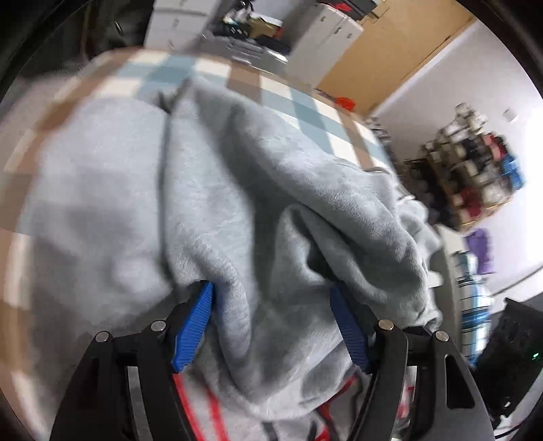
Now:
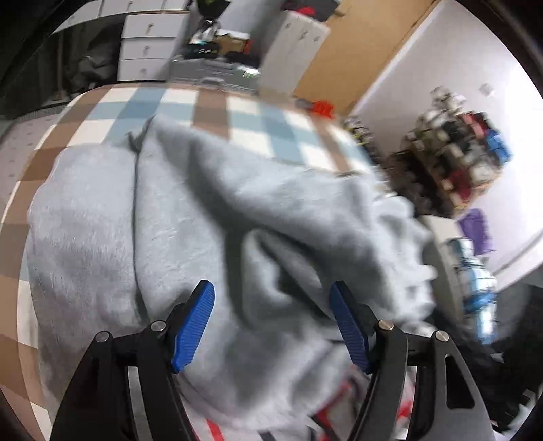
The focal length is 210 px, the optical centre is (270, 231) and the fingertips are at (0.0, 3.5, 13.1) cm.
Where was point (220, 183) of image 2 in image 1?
[261, 151]
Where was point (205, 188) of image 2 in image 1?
[241, 155]
